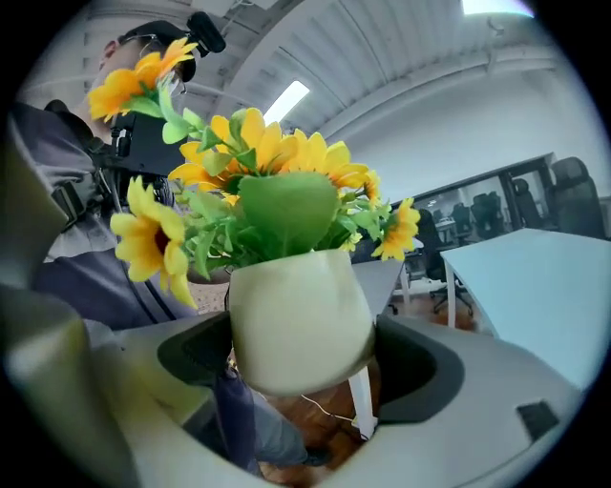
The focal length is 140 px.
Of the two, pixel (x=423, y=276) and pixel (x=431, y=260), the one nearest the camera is pixel (x=431, y=260).
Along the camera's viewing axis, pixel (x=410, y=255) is 2.03 metres out.
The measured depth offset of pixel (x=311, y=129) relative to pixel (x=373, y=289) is 1.27 metres.
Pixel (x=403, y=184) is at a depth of 1.68 metres.
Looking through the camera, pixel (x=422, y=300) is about 1.56 metres away.
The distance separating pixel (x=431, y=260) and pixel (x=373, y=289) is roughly 1.16 metres.
